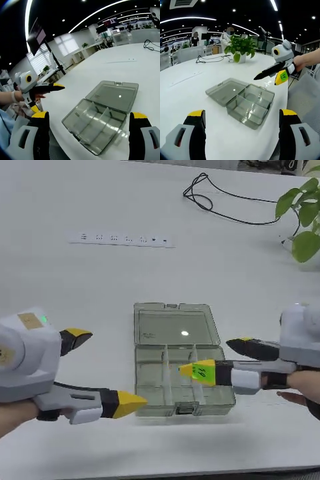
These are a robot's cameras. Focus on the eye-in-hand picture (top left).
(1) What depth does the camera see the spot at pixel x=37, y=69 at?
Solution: about 403.3 cm
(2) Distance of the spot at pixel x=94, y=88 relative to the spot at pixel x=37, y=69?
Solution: about 481.6 cm
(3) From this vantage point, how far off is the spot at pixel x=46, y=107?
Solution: about 43.7 cm
